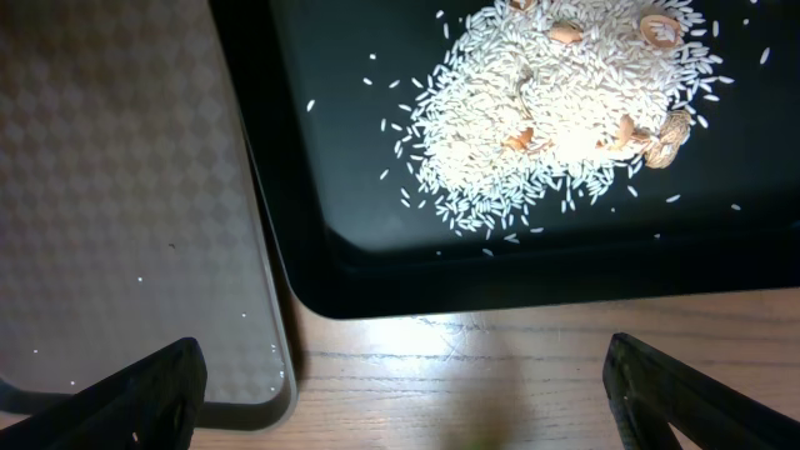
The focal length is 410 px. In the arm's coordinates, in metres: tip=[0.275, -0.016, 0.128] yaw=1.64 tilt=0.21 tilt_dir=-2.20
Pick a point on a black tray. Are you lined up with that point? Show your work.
Black tray: at (364, 268)
Where the gripper would land: (437, 214)
Offset right in the image: about -0.043 m
Offset up in the image: about -0.036 m
Image right, in the arm's axes = (cos(yaw), sin(yaw)) = (cos(1.64), sin(1.64)) = (-0.069, 0.998)
Image up, in the arm's axes = (-sin(yaw), cos(yaw)) = (-0.998, -0.069)
Move = offset right * image right + offset up * image up = -0.043 * (-0.069, 0.998) + (-0.036) * (-0.998, -0.069) = (0.039, -0.040) m
Goal = tip + move = (0.275, -0.016) + (0.039, -0.040) = (0.314, -0.056) m
Distance to move = sqrt(0.039^2 + (-0.040)^2) = 0.056 m
Lined up (within 0.02 m)? 0.056 >= 0.02, so no
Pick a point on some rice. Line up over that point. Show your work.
Rice: at (563, 114)
Where the gripper would land: (437, 214)
Offset right in the image: about 0.059 m
Offset up in the image: about 0.055 m
Image right, in the arm's axes = (cos(yaw), sin(yaw)) = (cos(1.64), sin(1.64)) = (-0.069, 0.998)
Image up, in the arm's axes = (-sin(yaw), cos(yaw)) = (-0.998, -0.069)
Move = offset right * image right + offset up * image up = 0.059 * (-0.069, 0.998) + 0.055 * (-0.998, -0.069) = (-0.059, 0.055) m
Goal = tip + move = (0.275, -0.016) + (-0.059, 0.055) = (0.216, 0.039) m
Distance to move = sqrt((-0.059)^2 + 0.055^2) = 0.081 m
Already lined up (within 0.02 m)? 0.081 >= 0.02, so no
